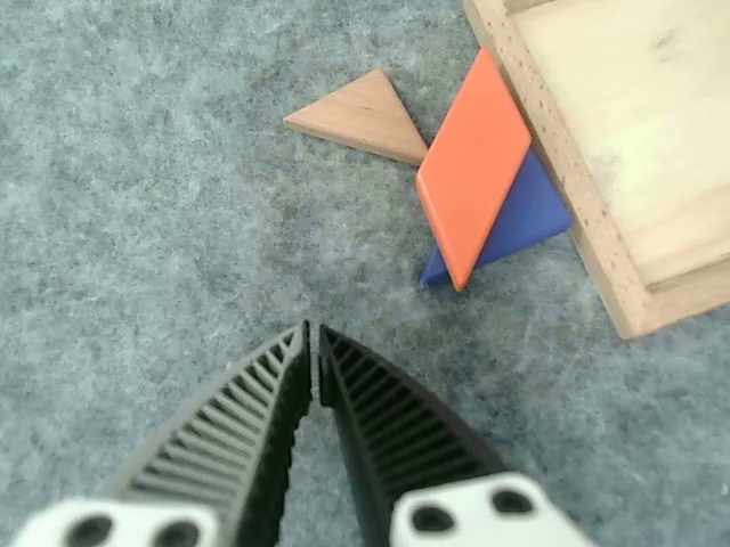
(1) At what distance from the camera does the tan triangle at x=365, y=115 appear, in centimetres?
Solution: It's 14.3 cm away.
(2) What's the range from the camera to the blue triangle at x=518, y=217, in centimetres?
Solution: It's roughly 13.5 cm from the lens.
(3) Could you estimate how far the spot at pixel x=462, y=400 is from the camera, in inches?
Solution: It's about 5.4 in away.
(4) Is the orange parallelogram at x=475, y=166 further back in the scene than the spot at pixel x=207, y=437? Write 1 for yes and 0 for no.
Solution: 1
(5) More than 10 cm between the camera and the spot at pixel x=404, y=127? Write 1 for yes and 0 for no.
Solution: 1
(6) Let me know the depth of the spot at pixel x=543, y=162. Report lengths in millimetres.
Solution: Maybe 142 mm.
